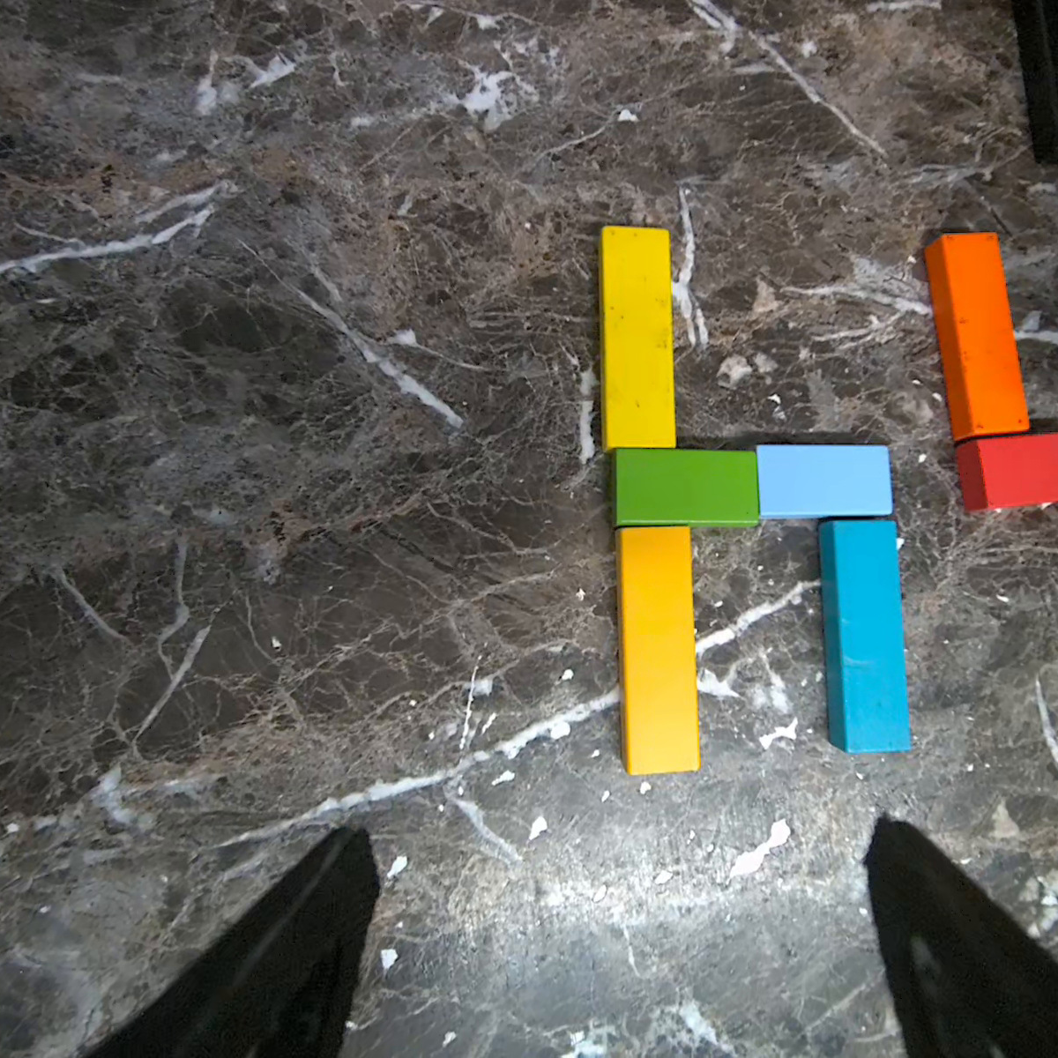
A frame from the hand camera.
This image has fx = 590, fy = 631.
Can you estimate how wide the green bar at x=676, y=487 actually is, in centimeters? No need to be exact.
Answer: 3 centimeters
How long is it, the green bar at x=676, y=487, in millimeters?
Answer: 60 millimeters
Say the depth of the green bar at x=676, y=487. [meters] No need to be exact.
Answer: 0.24 meters
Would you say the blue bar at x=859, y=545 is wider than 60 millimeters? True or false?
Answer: False
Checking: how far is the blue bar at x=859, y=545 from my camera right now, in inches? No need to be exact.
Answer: 10 inches
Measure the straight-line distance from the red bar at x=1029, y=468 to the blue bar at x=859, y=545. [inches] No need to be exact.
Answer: 4 inches
